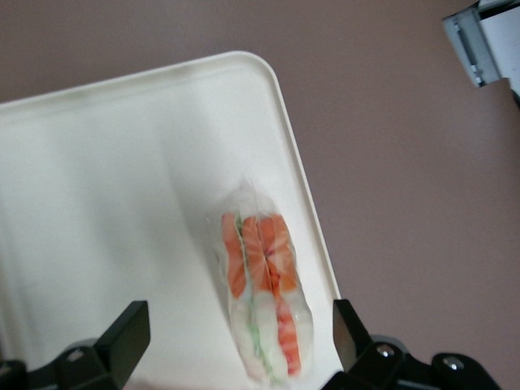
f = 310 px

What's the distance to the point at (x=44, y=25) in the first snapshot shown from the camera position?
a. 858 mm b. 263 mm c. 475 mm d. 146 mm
b
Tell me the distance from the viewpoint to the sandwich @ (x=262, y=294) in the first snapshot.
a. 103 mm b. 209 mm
b
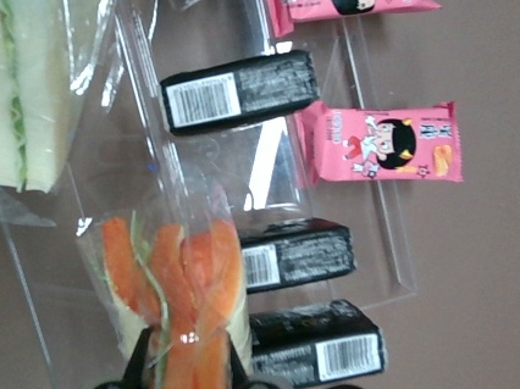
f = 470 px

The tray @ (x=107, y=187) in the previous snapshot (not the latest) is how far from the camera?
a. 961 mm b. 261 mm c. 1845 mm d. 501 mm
b
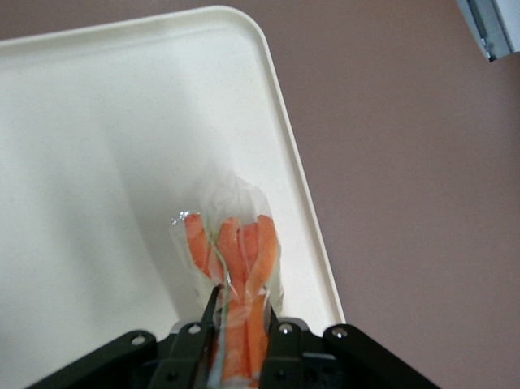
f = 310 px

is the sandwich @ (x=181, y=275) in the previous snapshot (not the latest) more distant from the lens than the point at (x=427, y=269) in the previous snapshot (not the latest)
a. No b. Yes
a
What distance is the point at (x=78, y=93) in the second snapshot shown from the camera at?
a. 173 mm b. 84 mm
a
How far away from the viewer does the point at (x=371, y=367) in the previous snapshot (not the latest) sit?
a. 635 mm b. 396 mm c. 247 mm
c
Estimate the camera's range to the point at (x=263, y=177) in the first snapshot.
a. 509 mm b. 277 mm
b
